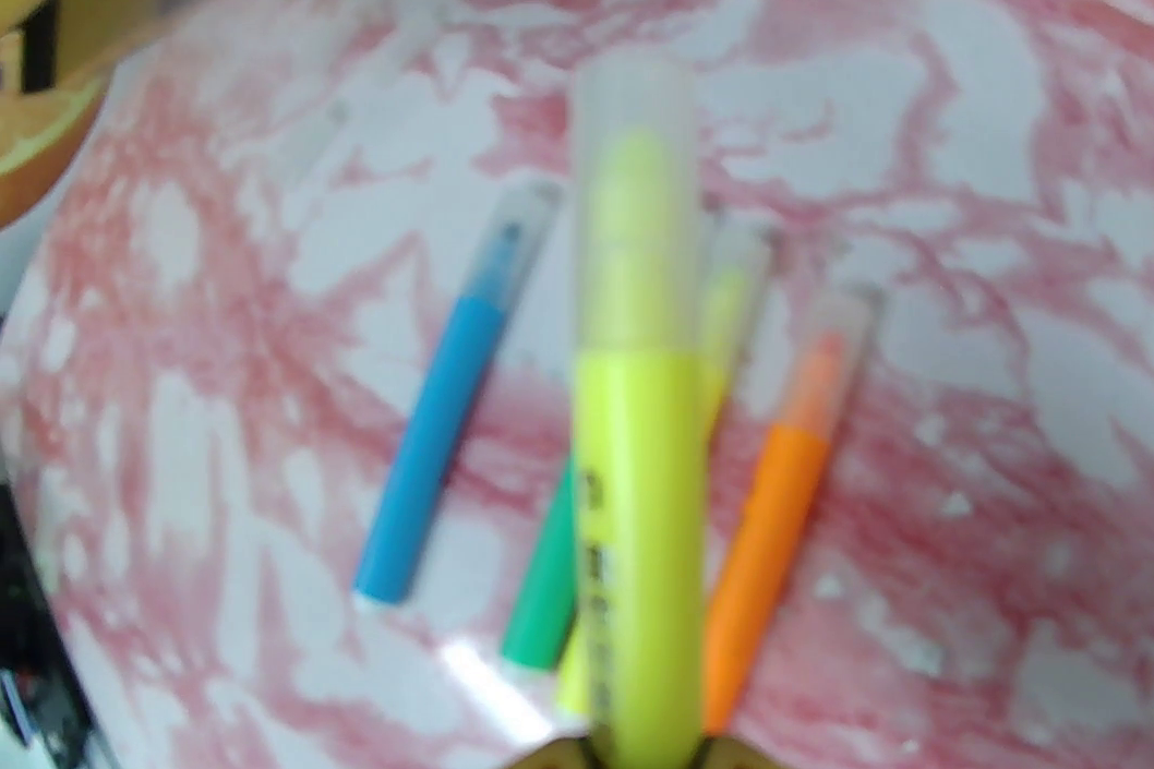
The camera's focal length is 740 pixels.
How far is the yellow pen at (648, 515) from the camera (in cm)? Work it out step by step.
Actual size ~ 1.4 cm
Edges: (576, 517), (704, 515)
Size in pixels = sqrt((704 - 576)**2 + (517 - 515)**2) = 128 px
Depth = focal length * actual size / size in pixels = 740 * 1.4 / 128 = 8.1 cm
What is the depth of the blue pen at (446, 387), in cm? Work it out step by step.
Actual size ~ 1.5 cm
Edges: (424, 379), (474, 398)
Size in pixels = sqrt((474 - 424)**2 + (398 - 379)**2) = 53 px
Depth = focal length * actual size / size in pixels = 740 * 1.5 / 53 = 20.9 cm
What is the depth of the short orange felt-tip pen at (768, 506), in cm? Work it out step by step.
Actual size ~ 1.5 cm
Edges: (747, 499), (806, 520)
Size in pixels = sqrt((806 - 747)**2 + (520 - 499)**2) = 63 px
Depth = focal length * actual size / size in pixels = 740 * 1.5 / 63 = 17.6 cm
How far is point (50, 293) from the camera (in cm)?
33.9
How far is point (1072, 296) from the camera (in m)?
0.16
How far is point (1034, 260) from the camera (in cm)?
16.6
